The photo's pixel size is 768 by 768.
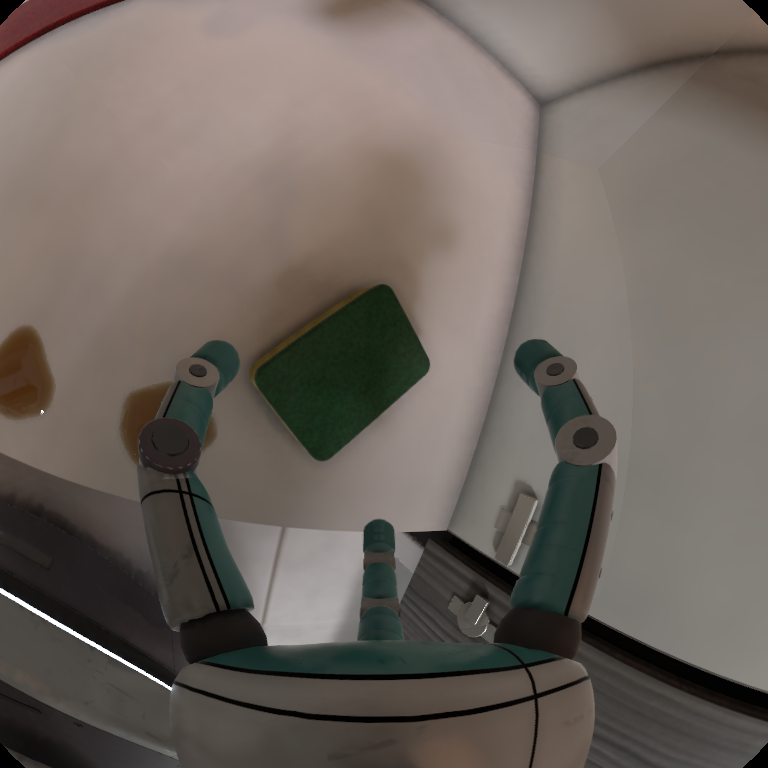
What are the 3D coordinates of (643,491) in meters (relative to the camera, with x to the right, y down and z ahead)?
(0.169, 0.070, 0.150)

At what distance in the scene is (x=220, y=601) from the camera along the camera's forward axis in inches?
1.48

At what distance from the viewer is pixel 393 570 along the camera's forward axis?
0.123 metres

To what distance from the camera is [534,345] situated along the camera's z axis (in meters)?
0.095

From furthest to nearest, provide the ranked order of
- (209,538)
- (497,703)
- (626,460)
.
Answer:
(626,460) → (209,538) → (497,703)

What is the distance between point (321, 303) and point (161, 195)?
12.5cm

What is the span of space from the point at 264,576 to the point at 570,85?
0.815 metres

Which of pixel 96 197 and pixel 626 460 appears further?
pixel 626 460

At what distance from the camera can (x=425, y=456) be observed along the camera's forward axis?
252 millimetres

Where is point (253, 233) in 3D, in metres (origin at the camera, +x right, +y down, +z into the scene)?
(-0.078, -0.090, 0.163)

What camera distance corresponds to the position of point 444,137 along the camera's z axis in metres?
0.223

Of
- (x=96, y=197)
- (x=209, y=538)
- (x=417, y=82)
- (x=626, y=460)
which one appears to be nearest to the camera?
(x=209, y=538)

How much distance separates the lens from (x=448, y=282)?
0.242 m

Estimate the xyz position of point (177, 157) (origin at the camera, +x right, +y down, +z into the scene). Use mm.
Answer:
(-125, -137, 128)

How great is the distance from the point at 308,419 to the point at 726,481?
25.5 centimetres

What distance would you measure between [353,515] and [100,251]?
24.6 centimetres

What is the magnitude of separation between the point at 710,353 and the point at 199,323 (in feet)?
1.047

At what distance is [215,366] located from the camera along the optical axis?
0.087 meters

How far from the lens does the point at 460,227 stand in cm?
24.2

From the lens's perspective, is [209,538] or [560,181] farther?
[560,181]

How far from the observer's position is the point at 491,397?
28.5 centimetres

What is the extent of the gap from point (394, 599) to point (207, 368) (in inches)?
4.22
